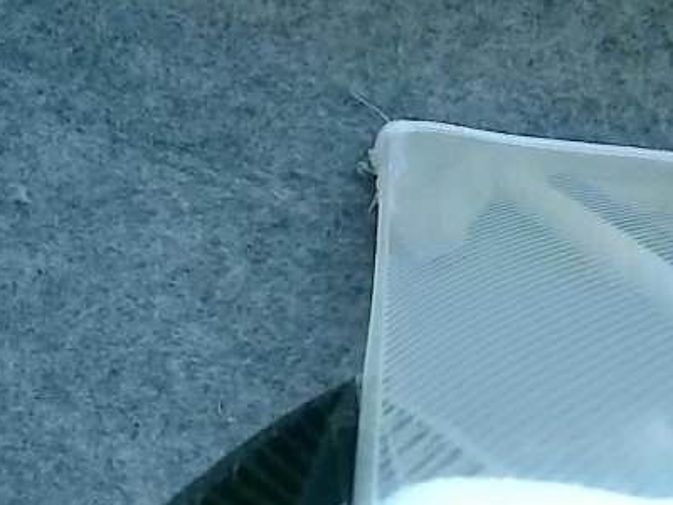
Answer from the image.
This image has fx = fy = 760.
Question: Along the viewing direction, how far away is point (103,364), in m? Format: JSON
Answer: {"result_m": 0.270}

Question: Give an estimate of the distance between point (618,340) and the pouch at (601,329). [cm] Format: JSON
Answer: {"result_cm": 0.7}

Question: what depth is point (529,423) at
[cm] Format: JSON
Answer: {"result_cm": 24.3}

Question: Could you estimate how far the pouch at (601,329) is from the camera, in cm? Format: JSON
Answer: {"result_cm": 24.4}

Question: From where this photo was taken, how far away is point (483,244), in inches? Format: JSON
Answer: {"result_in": 9.9}

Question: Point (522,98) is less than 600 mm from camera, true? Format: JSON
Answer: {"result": true}

